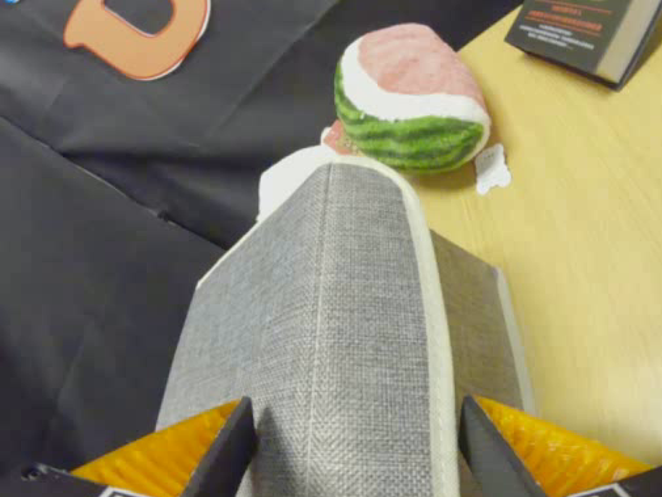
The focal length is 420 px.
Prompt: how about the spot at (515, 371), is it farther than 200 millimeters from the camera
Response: yes

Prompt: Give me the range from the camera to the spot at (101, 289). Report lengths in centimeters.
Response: roughly 86.2 centimeters

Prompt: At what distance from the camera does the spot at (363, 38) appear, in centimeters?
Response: roughly 46.6 centimeters

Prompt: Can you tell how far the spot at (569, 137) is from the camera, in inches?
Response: roughly 12.8 inches

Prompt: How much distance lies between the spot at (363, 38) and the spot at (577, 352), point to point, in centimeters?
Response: roughly 46.2 centimeters

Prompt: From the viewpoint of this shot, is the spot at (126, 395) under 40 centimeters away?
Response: no

